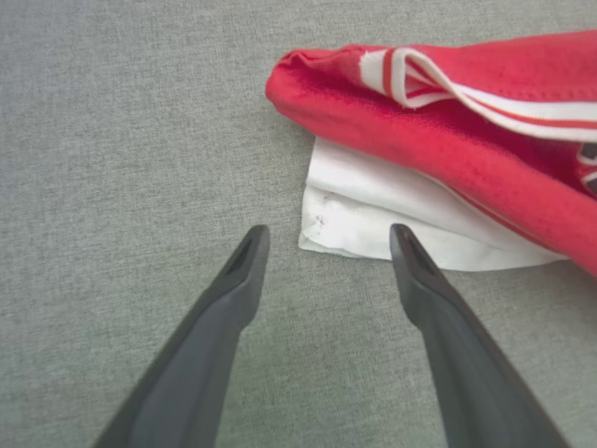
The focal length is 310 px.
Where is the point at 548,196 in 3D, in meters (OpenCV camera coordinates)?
(0.081, -0.009, 0.092)

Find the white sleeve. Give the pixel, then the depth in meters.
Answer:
[354, 212], 0.127 meters

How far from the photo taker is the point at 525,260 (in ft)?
0.424

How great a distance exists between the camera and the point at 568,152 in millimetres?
100

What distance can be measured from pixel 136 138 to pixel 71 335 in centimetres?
8.6

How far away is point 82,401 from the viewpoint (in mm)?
120

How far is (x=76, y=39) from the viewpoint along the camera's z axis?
0.485 ft

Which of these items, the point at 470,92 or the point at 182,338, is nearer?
the point at 182,338

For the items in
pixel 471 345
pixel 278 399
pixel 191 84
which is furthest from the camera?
pixel 191 84

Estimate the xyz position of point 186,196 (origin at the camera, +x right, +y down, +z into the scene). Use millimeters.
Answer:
(-48, -12, 133)

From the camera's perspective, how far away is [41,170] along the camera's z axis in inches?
5.27

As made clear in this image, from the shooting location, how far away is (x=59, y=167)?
5.28 inches

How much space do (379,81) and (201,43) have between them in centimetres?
10.1

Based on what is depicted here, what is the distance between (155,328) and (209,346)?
6.9 centimetres

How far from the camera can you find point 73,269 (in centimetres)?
12.7

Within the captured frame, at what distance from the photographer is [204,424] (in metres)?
0.063

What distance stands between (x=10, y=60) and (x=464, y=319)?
0.722 ft

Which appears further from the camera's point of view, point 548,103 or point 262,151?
point 262,151
